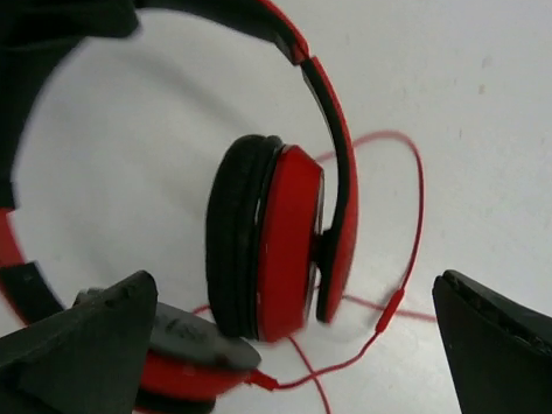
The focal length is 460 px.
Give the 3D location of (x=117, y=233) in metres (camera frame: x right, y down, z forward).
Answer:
(-0.135, 0.023, 0.398)

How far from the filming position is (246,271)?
0.18 m

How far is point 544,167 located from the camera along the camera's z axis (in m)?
0.39

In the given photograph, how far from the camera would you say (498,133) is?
39.2 centimetres

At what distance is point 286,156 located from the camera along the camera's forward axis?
190 mm

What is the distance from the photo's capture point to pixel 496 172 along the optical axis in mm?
387

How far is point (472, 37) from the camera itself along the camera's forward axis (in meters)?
0.41

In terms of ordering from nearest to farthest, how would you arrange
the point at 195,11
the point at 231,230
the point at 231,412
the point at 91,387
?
the point at 91,387 → the point at 231,230 → the point at 195,11 → the point at 231,412

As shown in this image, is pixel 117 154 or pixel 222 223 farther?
pixel 117 154

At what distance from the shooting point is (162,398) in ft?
0.61

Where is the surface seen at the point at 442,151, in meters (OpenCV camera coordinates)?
(0.146, -0.049, 0.393)

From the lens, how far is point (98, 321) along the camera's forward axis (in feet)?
0.35

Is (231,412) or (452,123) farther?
(452,123)

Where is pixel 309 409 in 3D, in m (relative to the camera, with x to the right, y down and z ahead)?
(0.027, 0.163, 0.366)

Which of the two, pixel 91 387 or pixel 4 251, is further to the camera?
pixel 4 251

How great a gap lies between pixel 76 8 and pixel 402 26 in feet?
1.01

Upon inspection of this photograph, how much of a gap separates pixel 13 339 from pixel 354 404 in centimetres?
32.4

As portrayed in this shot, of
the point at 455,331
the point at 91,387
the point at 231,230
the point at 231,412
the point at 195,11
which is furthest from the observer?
the point at 231,412

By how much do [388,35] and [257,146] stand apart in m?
0.28

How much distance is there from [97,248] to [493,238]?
336 millimetres

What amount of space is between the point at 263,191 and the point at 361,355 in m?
0.24

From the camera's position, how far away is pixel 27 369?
79 mm

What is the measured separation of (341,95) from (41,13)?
0.884ft
